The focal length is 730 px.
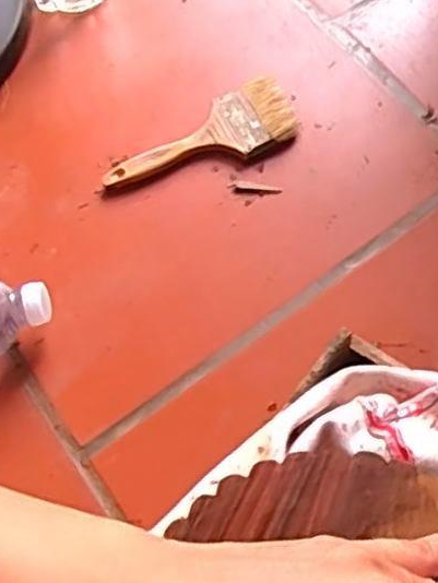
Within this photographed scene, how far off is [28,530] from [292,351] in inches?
14.16

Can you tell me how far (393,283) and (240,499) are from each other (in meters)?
0.332

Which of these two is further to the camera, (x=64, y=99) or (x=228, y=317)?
(x=64, y=99)

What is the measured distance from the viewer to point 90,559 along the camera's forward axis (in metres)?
0.225

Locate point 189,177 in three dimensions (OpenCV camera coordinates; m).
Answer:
(-0.025, -0.100, 0.638)

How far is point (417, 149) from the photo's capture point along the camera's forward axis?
63.4cm

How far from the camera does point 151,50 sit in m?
0.707

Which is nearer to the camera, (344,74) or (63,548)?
(63,548)

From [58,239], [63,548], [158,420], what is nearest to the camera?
[63,548]

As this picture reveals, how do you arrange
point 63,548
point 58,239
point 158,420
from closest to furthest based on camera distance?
point 63,548, point 158,420, point 58,239

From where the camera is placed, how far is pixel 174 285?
1.991 feet

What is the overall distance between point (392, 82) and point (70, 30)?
0.320m

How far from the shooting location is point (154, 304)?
60.3 centimetres

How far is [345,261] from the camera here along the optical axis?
59.7cm

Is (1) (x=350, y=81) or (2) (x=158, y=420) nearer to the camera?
(2) (x=158, y=420)

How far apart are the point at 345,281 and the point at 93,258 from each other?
0.211 meters

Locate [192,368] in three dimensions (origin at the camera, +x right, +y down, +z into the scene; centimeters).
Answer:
(-1.9, 5.9, 57.6)

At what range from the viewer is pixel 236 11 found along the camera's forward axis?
0.711 m

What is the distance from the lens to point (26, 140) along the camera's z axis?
0.671 m

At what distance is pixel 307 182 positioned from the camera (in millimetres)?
630

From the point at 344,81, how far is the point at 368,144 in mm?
77

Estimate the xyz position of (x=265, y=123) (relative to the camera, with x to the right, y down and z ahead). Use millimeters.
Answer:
(42, -150, 641)

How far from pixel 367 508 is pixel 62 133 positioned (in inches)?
19.35
